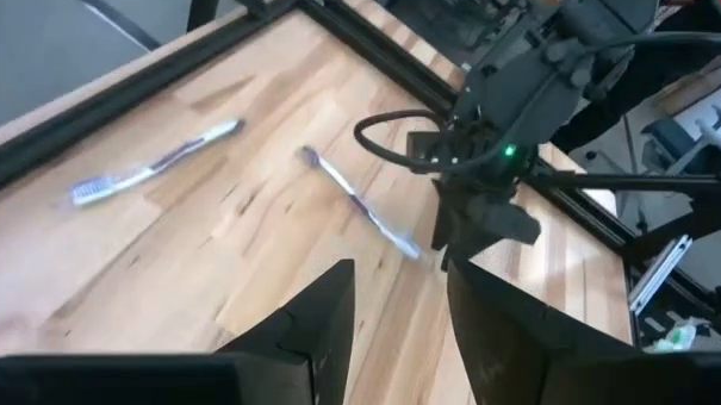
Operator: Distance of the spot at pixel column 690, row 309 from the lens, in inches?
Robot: 27.6 in.
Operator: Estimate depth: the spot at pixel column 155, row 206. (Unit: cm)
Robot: 34.7 cm.
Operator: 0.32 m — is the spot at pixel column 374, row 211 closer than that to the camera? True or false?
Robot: False.
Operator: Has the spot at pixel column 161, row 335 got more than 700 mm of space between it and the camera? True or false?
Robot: False.
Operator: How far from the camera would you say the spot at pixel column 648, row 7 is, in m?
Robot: 0.308 m.
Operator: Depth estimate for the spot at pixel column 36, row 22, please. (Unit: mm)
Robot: 1351 mm.
